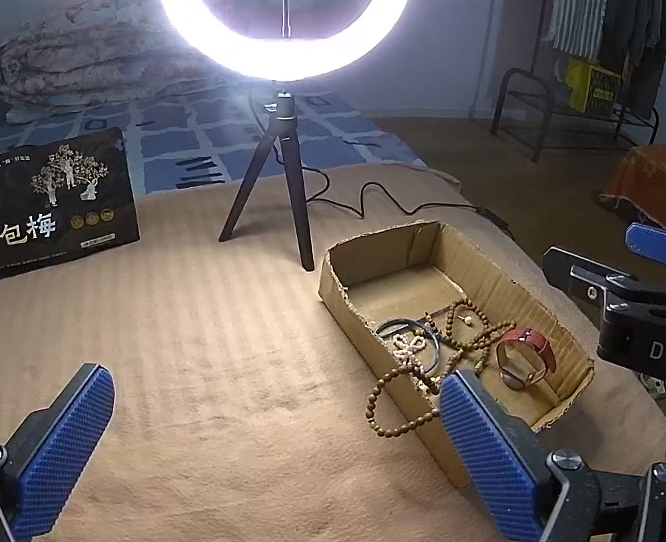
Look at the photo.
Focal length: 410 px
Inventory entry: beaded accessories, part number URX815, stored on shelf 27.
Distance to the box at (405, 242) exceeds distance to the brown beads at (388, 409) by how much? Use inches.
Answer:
4.8 inches
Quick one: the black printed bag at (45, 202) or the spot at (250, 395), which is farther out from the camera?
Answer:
the black printed bag at (45, 202)
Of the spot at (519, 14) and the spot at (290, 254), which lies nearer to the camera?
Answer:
the spot at (290, 254)
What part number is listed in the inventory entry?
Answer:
URX815
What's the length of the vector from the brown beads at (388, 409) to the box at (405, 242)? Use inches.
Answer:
7.9 inches
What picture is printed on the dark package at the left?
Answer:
Trees with pale trunks
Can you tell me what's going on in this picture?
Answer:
Blue-tipped robot grippers are positioned over a tan-covered surface with a cardboard box of bead jewellery, a lit ring light on a tripod and a black printed package.
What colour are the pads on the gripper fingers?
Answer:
Blue
